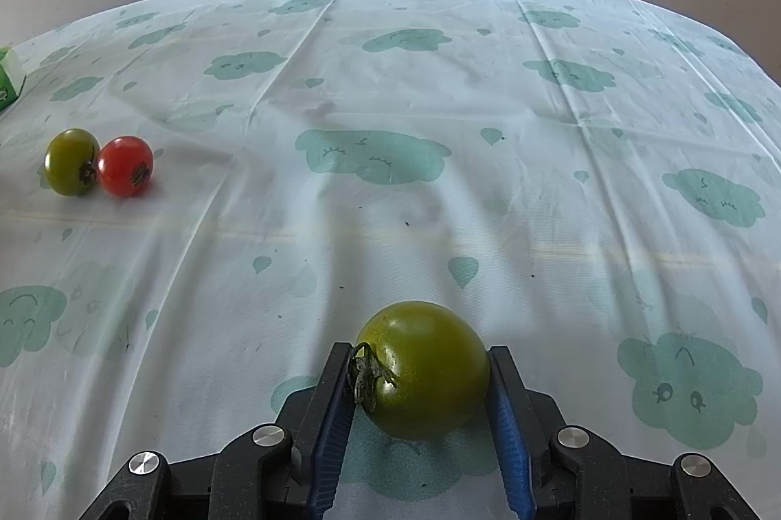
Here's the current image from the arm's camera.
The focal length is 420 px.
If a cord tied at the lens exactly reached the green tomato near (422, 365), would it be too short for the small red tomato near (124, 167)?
yes

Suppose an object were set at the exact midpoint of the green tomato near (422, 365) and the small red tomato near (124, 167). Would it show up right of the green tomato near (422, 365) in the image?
no

